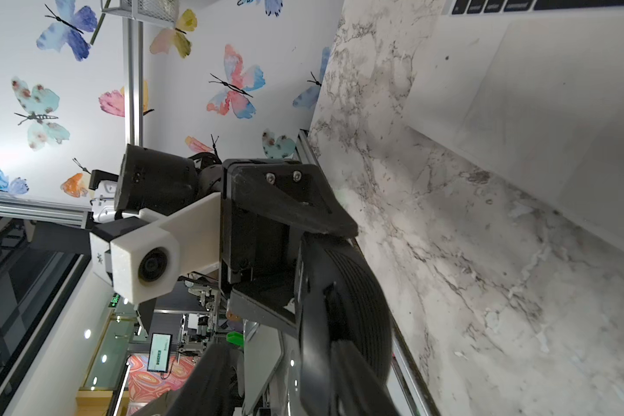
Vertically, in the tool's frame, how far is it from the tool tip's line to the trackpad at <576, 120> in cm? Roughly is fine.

About 5 cm up.

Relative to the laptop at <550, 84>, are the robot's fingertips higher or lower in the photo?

In the photo, the robot's fingertips appear lower than the laptop at <550, 84>.

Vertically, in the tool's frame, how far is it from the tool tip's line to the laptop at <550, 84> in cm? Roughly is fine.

About 7 cm up.

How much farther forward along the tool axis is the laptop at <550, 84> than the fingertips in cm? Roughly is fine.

12 cm in the pointing direction.

